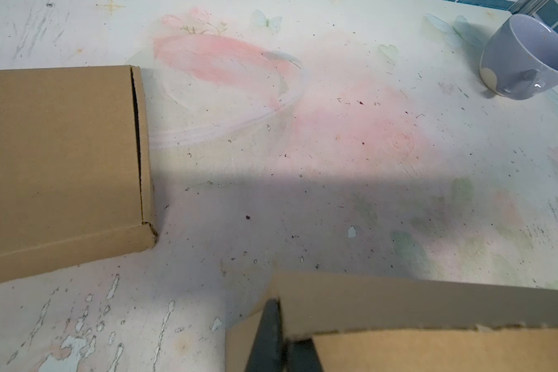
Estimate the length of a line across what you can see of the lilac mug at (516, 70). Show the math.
Actual size ≈ 13.1 cm
Opposite edges: (494, 92), (556, 32)
Size in the image = √((556 - 494)² + (92 - 32)²) = 86 px
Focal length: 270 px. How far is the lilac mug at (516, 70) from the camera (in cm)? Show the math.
Depth = focal length × actual size / size in the image = 270 × 13.1 / 86 = 41.1 cm
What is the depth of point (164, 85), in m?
0.303
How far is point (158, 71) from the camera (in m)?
0.309
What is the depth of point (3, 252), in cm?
17.2
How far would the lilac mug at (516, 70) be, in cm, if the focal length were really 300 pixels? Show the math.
Depth = focal length × actual size / size in the image = 300 × 13.1 / 86 = 45.7 cm
